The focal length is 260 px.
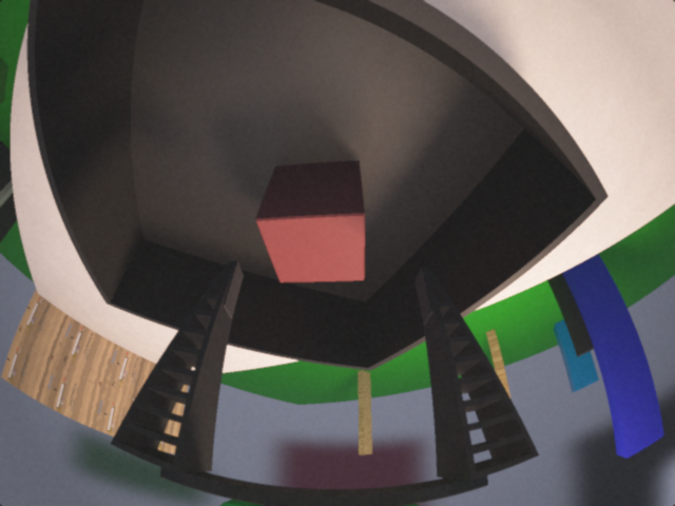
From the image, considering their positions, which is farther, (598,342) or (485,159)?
(598,342)

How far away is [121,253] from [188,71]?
15.8cm

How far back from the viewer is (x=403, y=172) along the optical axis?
0.163 meters

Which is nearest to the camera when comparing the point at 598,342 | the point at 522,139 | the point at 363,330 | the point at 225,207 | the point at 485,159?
the point at 522,139

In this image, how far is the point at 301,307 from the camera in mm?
248

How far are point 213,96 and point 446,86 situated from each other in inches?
5.25

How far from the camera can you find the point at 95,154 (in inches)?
3.95

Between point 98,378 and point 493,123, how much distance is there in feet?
3.111

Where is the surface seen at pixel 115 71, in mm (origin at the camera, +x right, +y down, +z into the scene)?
(-125, -103, 83)

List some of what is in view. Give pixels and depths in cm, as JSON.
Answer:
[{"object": "bin", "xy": [288, 99], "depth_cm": 12.7}, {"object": "block", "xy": [314, 221], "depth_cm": 12.5}]

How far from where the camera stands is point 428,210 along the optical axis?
18.6cm

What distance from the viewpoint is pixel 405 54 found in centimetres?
10.6

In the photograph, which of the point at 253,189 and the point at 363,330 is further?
the point at 363,330

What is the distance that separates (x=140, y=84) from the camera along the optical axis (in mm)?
107

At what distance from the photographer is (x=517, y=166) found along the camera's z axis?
132mm

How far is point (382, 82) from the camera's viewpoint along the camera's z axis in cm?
11.9

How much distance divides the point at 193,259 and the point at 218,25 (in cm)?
20.1

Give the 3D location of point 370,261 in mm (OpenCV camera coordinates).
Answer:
(30, 8, 232)
